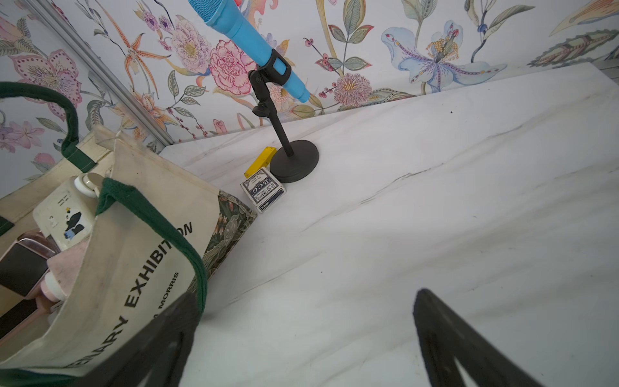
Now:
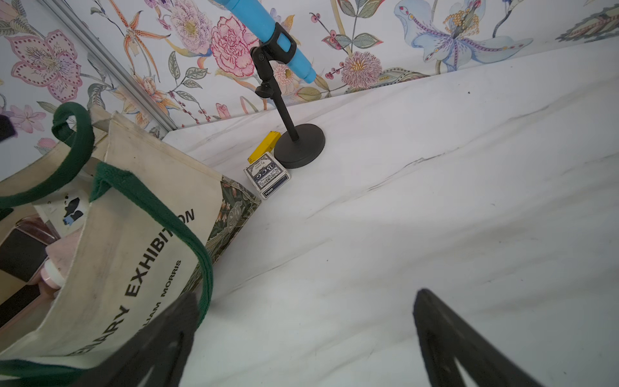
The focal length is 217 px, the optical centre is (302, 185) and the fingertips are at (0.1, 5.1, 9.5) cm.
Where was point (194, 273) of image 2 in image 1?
[191, 285]
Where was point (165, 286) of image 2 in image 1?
[162, 298]
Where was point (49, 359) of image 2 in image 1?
[48, 370]
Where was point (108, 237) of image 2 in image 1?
[111, 249]
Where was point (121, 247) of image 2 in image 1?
[122, 259]
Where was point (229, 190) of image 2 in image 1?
[226, 204]
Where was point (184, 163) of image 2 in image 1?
[183, 178]
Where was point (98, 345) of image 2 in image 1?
[96, 356]
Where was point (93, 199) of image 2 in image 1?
[99, 213]
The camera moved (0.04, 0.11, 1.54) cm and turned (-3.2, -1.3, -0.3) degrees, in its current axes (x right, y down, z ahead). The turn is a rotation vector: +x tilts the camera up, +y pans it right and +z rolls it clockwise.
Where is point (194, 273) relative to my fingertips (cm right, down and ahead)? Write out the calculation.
Same point in image 1: (191, 285)
Lens distortion: small
With the camera's turn undone = (191, 285) rotated by (3.2, 1.3, 0.3) degrees = (199, 269)
Parallax in x = 199 - 194 = 5 px, too small to triangulate
Estimated depth: about 25.4 cm
Right of the camera: about -12.6 cm
Down from the camera: about 9.6 cm
From the fingertips = (right, down, depth) - fingertips = (-12.6, 9.6, 25.4) - (0.1, 5.1, 9.5) = (-12.7, 4.5, 15.9) cm
Would closing now pinch that exact spot? no
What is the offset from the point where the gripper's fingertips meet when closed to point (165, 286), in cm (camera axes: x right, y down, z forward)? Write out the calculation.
Same point in image 1: (162, 298)
Lens distortion: small
With the camera's turn undone = (162, 298) rotated by (3.2, 1.3, 0.3) degrees = (172, 281)
Parallax in x = 172 - 165 = 7 px, too small to triangulate
Estimated depth: about 22.4 cm
Right of the camera: about -14.2 cm
Down from the camera: about 9.7 cm
From the fingertips = (right, down, depth) - fingertips = (-14.2, 9.7, 22.4) - (0.1, 5.1, 9.5) = (-14.3, 4.6, 12.9) cm
Would closing now pinch that exact spot? no
